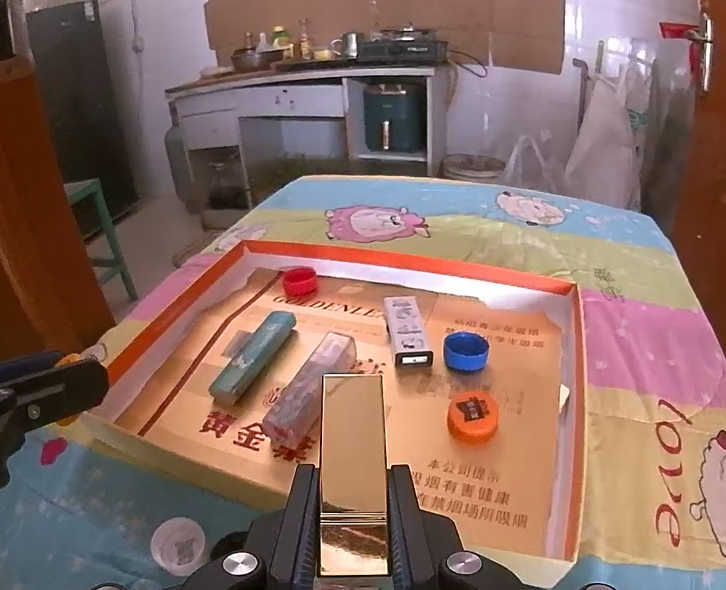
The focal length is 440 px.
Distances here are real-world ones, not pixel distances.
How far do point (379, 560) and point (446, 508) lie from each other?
127 millimetres

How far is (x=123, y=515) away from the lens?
0.206 m

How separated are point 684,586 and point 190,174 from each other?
2.280 m

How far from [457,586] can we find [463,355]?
0.227 metres

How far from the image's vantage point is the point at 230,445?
24.8 cm

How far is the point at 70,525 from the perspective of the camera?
7.71 inches

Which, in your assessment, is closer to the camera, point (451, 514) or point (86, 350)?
point (451, 514)

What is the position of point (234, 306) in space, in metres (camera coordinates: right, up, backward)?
(-0.109, -0.008, -0.368)

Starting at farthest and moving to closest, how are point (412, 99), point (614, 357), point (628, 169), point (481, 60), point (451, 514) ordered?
point (481, 60) > point (412, 99) > point (628, 169) > point (614, 357) > point (451, 514)

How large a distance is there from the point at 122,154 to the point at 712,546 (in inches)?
123.27

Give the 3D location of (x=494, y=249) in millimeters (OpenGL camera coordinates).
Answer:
(133, 49, -439)

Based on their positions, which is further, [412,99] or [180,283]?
[412,99]

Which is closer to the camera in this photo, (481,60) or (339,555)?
(339,555)

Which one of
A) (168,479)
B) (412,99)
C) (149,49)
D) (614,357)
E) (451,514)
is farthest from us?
(149,49)

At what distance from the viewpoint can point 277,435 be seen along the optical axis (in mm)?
242

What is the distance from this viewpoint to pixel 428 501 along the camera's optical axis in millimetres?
209

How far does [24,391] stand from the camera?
0.117 metres

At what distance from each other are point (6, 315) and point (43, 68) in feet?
8.047

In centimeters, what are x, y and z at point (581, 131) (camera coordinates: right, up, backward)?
(78.3, 62.0, -140.0)

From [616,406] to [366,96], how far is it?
170.5cm

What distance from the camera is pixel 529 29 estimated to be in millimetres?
1656

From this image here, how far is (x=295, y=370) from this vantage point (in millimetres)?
298

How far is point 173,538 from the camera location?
189mm
